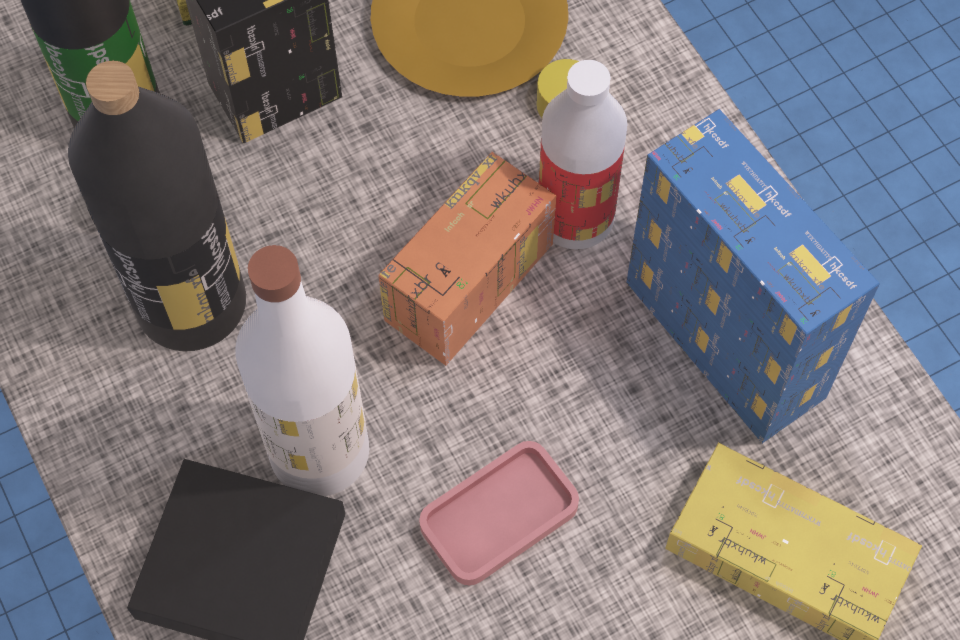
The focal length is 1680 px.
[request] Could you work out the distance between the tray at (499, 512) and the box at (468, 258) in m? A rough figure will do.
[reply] Roughly 0.2 m.
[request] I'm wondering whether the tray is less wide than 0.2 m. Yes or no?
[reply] Yes
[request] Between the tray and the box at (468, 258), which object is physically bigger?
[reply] The bigger one is the box.
